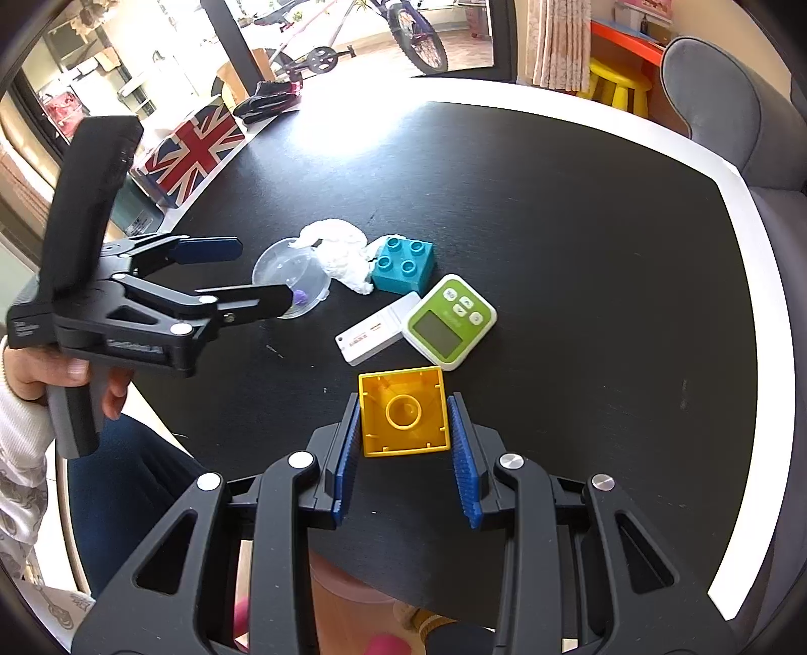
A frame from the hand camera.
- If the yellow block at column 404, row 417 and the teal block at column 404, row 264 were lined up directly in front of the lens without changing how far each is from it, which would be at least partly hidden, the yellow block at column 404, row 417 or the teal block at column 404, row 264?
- The teal block.
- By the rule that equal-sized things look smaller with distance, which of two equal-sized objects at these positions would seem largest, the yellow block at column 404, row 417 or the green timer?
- The yellow block.
